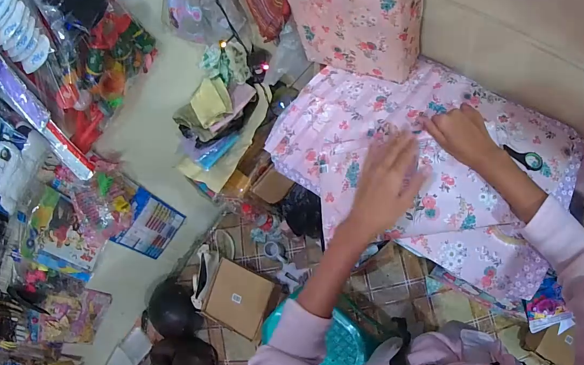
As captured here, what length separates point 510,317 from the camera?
3.696ft

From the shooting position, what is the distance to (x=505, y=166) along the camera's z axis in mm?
382

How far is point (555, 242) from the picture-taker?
0.980 feet

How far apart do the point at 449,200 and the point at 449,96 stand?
20.7 centimetres

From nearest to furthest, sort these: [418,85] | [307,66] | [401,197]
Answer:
[401,197] < [418,85] < [307,66]

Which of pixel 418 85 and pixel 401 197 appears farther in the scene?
pixel 418 85

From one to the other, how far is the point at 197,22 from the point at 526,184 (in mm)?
755

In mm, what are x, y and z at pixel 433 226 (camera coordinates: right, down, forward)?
(205, 67, 452)

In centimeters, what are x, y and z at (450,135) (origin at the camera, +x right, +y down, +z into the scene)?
(22.2, -6.7, 42.6)

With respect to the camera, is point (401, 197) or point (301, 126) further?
point (301, 126)

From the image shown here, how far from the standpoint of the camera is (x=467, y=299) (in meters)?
1.210

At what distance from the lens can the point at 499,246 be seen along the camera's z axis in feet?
1.369

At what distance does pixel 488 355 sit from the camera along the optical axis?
1.192ft

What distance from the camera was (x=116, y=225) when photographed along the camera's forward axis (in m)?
1.036

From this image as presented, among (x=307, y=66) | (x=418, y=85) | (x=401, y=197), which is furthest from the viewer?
(x=307, y=66)

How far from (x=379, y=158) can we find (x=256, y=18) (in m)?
0.425

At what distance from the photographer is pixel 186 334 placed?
1.324 m

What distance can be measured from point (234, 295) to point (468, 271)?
109.0 centimetres

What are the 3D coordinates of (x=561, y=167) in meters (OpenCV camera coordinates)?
(0.443, -0.022, 0.416)

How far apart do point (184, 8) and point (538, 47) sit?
745 mm

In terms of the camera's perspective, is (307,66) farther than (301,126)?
Yes

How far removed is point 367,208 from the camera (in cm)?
40.4

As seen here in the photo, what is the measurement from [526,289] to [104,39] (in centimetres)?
101.0
